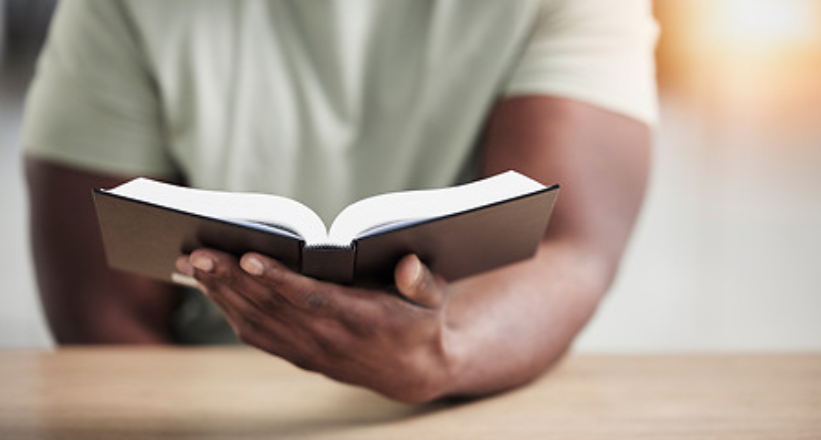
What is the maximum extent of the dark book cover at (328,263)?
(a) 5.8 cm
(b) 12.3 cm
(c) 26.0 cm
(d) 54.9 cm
c
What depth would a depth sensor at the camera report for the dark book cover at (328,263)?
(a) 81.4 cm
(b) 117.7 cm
a
